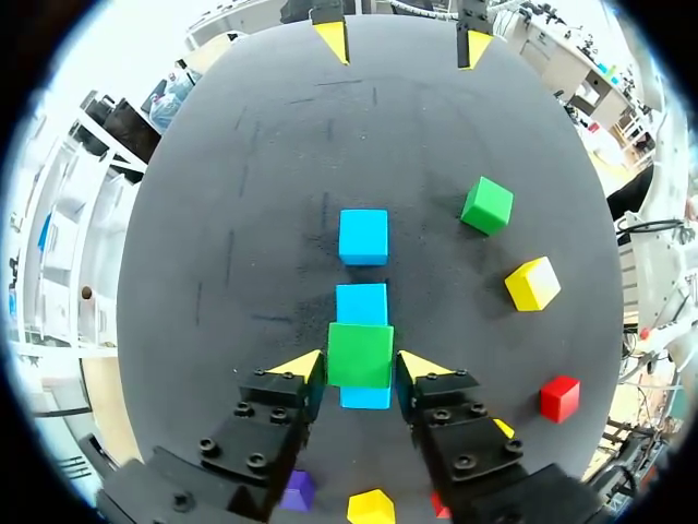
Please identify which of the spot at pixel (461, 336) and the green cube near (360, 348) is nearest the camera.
The green cube near (360, 348).
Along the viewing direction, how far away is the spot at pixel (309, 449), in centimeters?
14 cm.
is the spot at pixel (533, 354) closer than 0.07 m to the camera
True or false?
False.
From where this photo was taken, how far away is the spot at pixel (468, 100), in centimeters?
20 cm.
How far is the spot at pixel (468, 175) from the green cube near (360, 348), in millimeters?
175 mm.
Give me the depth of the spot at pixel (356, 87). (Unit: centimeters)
21 cm.
